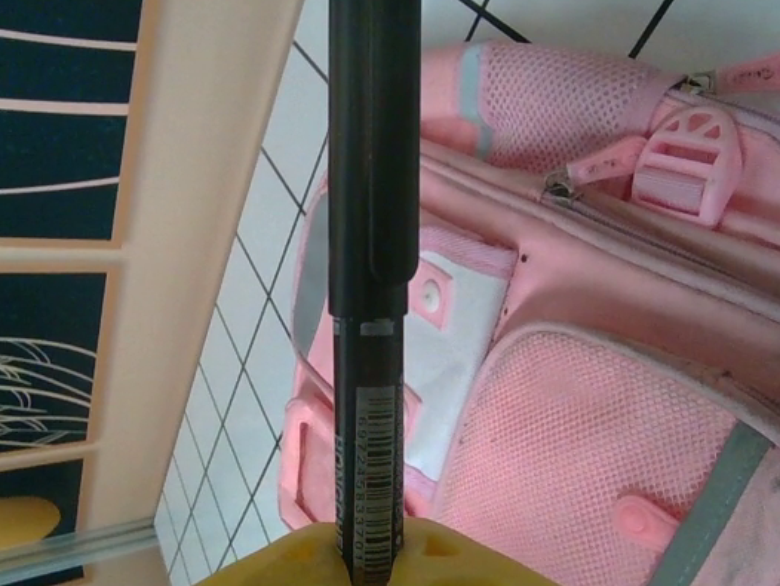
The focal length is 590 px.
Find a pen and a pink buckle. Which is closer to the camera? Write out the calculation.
Pen: pixel (374, 11), depth ≈ 6.6 cm
Pink buckle: pixel (687, 177), depth ≈ 19.2 cm
Compare the depths: 6.6 < 19.2
Closer to the camera: pen
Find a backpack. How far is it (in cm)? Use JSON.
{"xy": [617, 322], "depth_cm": 20.2}
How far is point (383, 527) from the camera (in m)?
0.078
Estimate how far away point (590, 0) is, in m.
0.264
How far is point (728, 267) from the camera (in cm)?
18.8
